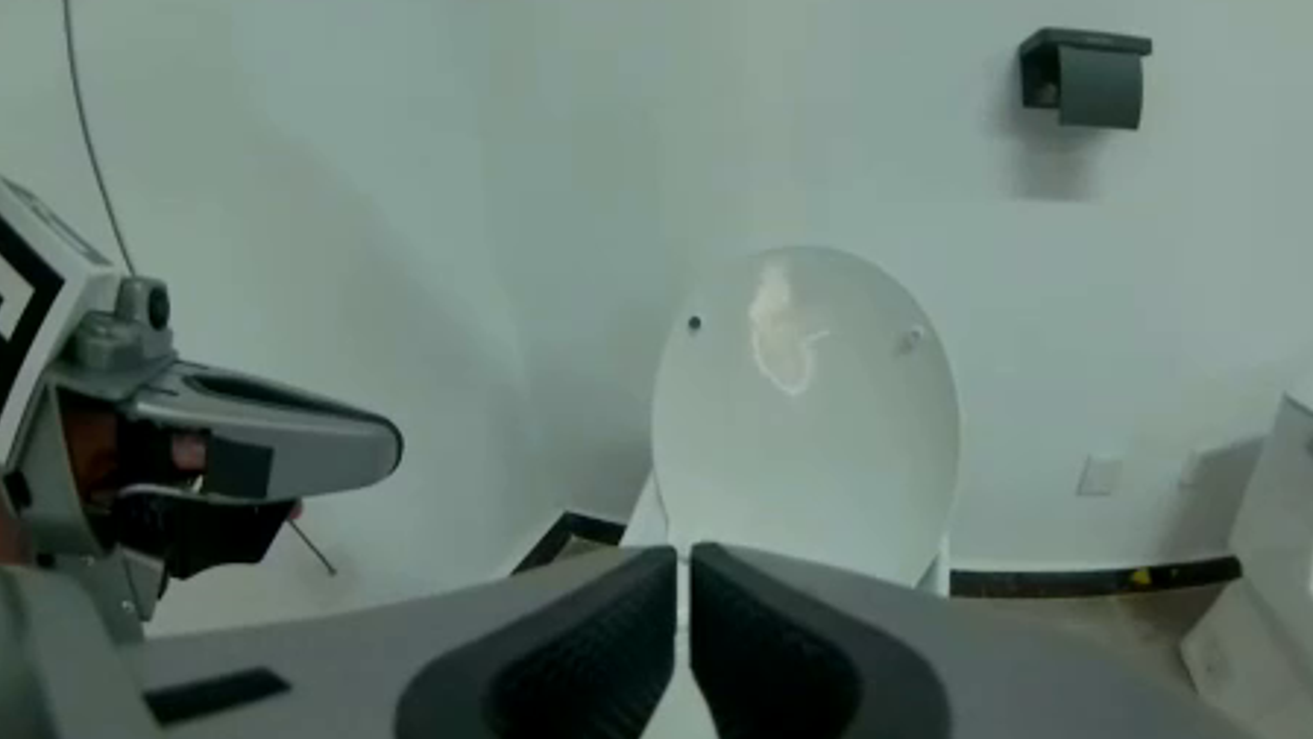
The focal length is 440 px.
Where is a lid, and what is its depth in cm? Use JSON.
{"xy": [804, 397], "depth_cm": 48.2}
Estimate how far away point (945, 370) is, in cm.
39.6
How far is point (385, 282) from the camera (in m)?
0.675
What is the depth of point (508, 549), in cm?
96.5
